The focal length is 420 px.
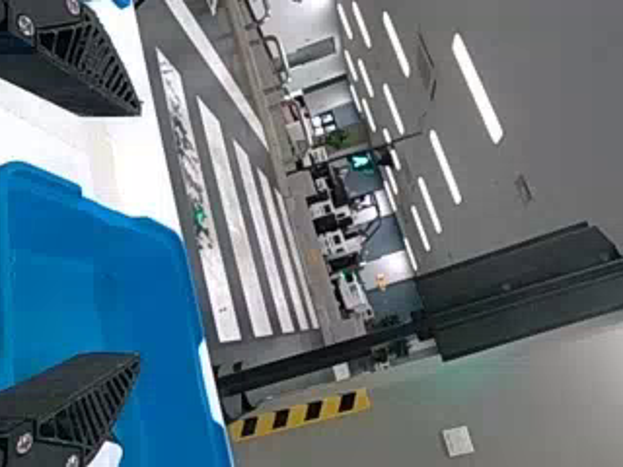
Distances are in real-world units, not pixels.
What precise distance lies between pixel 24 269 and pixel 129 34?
52.9 centimetres

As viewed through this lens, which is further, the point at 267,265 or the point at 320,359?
the point at 267,265

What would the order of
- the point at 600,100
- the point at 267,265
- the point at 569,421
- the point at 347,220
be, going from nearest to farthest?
the point at 569,421 < the point at 600,100 < the point at 267,265 < the point at 347,220

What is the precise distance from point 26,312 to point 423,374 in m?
2.228

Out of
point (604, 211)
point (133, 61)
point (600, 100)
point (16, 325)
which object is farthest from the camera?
point (604, 211)

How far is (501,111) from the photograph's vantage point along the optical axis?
13.677ft

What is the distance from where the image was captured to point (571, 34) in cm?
283.2

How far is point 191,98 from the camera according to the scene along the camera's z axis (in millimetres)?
3602

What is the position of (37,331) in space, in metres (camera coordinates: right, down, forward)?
(-0.216, 0.078, 0.323)

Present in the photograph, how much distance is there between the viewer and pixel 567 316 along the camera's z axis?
1.609 metres

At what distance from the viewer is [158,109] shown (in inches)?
108.57

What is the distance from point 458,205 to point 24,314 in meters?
6.684

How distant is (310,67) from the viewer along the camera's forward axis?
8158mm

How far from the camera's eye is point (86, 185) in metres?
0.443

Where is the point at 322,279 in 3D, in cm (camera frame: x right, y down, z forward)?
(17.8, 79.7, 740.9)

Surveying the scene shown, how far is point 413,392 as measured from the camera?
87.27 inches

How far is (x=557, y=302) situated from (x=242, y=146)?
4099mm

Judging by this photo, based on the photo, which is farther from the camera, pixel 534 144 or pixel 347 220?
pixel 347 220

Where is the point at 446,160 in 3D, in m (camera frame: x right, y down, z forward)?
(2.008, -1.090, 6.370)

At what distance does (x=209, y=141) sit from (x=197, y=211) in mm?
1073

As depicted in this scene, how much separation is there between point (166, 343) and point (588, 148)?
3.408 metres

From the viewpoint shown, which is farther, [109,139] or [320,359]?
[320,359]

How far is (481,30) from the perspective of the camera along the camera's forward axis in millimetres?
4019
